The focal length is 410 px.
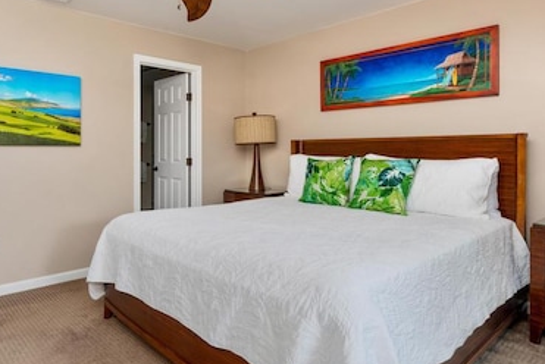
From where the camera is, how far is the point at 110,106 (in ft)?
12.0

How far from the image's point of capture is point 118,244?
2.38 metres

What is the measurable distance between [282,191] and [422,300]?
2729 millimetres

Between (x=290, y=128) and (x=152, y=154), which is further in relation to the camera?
(x=152, y=154)

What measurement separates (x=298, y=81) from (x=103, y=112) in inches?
80.9

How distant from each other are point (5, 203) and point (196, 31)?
2.44 metres

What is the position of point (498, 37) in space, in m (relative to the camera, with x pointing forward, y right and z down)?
(3.11, 1.62, -1.07)

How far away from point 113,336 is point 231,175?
2629mm

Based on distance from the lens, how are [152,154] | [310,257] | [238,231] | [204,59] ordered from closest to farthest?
[310,257]
[238,231]
[204,59]
[152,154]

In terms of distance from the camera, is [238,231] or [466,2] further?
[466,2]

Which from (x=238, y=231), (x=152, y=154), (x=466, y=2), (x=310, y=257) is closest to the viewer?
(x=310, y=257)

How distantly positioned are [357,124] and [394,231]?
6.00 ft

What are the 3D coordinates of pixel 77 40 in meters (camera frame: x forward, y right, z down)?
(3.39, -1.76, -1.28)

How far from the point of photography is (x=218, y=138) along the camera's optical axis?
464 centimetres

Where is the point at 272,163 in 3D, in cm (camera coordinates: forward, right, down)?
(473, -3, -23)

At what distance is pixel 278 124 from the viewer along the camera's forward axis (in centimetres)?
459

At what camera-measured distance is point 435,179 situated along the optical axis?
116 inches

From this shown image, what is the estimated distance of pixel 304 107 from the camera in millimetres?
4339

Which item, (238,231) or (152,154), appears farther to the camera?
(152,154)

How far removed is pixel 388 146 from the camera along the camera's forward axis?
142 inches

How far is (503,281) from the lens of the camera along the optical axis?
2.51 m

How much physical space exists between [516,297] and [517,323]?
0.63ft

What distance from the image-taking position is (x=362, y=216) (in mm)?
2739
